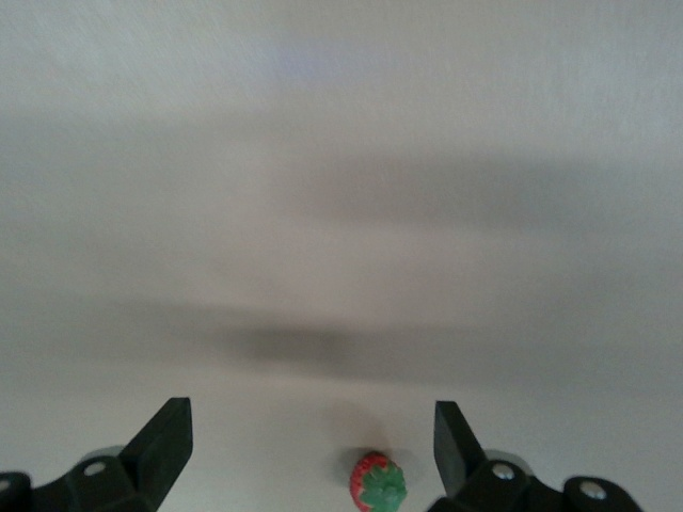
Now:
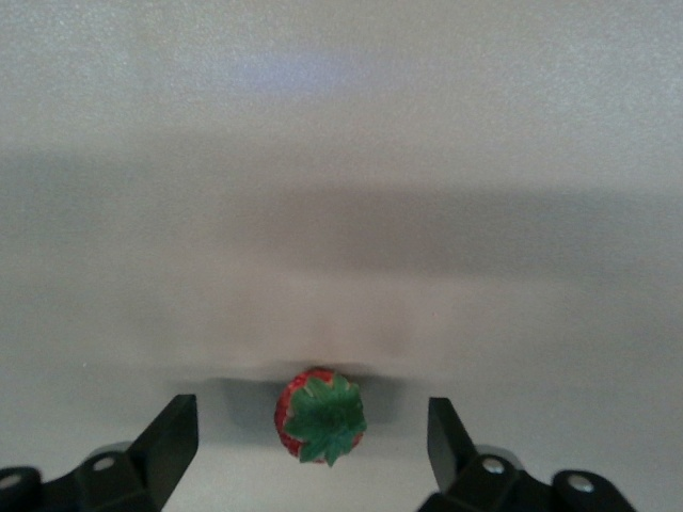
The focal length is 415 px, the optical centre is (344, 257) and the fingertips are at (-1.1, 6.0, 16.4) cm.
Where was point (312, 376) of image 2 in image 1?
[373, 463]
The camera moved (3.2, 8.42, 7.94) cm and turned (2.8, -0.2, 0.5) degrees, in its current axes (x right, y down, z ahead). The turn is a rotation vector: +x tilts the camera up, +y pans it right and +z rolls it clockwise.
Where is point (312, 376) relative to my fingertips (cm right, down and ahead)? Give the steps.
Same point in image 1: (373, 463)
Lens distortion: small
With the camera's turn undone = (373, 463) rotated by (-2.8, 0.2, -0.5) degrees = (377, 489)
Disparity in y = 489 - 376 = 113 px
Pixels from centre = 489 - 257 = 232 px
Depth = (focal length · move down - pixels from centre · move ahead) / disparity = (415 · 8.42 - 232 · 7.94) / 113 = (3494.3 - 1842.08) / 113 = 1652.22 / 113 = 14.6 cm
Right of the camera = (x - centre x) · depth / focal length = (312 - 344) · 14.6 / 415 = -1.1 cm
Down from the camera = (y - centre y) · depth / focal length = (376 - 257) · 14.6 / 415 = 4.2 cm
Offset = (right, down, depth) - fingertips = (-1.1, 4.2, 14.6) - (-1.1, 6.0, 16.4) = (0.0, -1.8, -1.8) cm
Would the fingertips close on that exact spot? no
